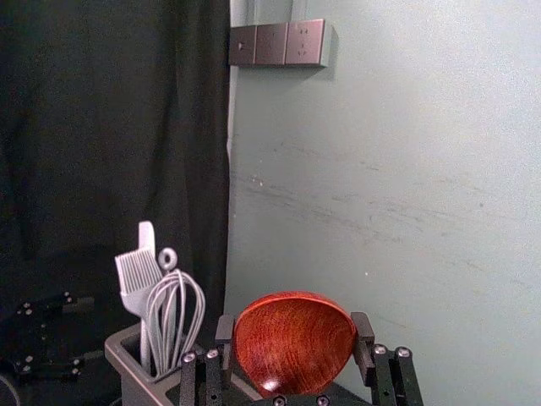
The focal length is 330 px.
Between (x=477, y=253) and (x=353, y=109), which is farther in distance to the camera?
(x=353, y=109)

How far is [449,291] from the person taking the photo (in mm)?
650

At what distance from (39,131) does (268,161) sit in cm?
50.5

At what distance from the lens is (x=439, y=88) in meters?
0.601

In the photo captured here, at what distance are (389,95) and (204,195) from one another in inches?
21.04

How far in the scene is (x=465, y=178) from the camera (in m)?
0.601

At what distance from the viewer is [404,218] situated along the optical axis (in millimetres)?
679

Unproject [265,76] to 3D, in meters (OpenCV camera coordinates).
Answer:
(-0.012, -0.316, 0.824)

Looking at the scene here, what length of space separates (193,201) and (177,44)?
1.319 ft

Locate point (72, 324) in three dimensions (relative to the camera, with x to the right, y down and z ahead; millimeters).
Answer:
(-325, 198, 543)

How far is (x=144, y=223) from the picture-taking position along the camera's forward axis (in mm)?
318

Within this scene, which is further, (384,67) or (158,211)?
(158,211)

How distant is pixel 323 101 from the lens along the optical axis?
74.2 cm

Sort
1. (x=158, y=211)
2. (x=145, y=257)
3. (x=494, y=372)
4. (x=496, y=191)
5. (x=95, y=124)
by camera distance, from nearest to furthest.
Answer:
(x=145, y=257) → (x=496, y=191) → (x=494, y=372) → (x=95, y=124) → (x=158, y=211)

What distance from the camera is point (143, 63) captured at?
75.8 centimetres

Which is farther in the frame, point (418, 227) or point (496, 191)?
point (418, 227)

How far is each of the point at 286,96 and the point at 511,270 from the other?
0.580 metres

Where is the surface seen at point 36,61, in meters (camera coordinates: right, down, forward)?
(-0.452, -0.277, 0.639)

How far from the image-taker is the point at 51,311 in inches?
15.32

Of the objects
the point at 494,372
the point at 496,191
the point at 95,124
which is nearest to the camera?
the point at 496,191

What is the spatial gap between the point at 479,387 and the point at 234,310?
2.149 ft

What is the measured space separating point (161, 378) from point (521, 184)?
0.608m

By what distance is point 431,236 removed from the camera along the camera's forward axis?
65.3 cm
